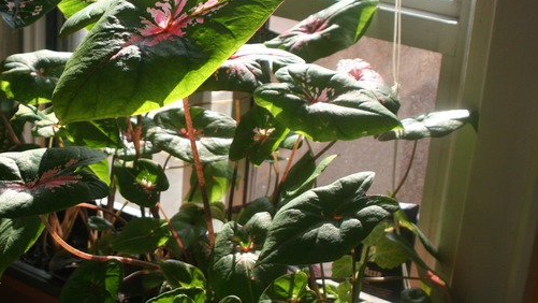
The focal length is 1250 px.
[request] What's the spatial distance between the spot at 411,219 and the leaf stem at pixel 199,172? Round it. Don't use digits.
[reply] Eleven inches
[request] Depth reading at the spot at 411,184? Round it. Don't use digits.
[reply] Fifty-one inches
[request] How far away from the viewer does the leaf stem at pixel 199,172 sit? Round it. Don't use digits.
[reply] Forty-four inches
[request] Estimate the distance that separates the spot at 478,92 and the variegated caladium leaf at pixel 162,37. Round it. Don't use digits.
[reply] Thirteen inches
